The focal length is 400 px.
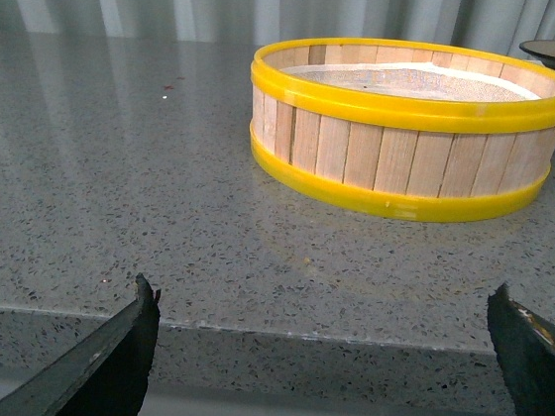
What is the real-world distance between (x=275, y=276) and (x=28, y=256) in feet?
0.380

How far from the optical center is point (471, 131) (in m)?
0.193

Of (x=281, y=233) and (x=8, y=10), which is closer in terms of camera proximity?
(x=281, y=233)

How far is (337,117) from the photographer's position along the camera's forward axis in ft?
0.678

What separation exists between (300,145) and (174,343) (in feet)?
0.427

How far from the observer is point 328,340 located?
14.7cm

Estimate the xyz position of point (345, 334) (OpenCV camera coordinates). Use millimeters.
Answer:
(26, 48, 149)

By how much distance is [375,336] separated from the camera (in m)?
0.149

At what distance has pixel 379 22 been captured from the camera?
704mm

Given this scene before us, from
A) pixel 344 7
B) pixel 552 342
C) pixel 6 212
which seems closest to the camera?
pixel 552 342

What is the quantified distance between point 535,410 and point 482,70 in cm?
33.2

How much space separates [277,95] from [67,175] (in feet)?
0.472

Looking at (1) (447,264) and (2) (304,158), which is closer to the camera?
(1) (447,264)

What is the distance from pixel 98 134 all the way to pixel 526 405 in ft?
1.072

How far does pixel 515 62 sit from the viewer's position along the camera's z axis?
31.5cm

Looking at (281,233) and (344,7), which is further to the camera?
(344,7)

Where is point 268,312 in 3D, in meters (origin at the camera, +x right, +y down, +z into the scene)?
(-0.004, 0.042, 0.158)

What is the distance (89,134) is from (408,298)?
0.905 ft

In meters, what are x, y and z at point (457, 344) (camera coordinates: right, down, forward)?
(0.068, 0.052, 0.146)

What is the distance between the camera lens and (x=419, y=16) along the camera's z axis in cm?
69.5

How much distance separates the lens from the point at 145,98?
0.414 meters

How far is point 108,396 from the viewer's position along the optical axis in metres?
0.075

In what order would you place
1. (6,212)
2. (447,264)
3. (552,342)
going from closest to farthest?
(552,342), (447,264), (6,212)
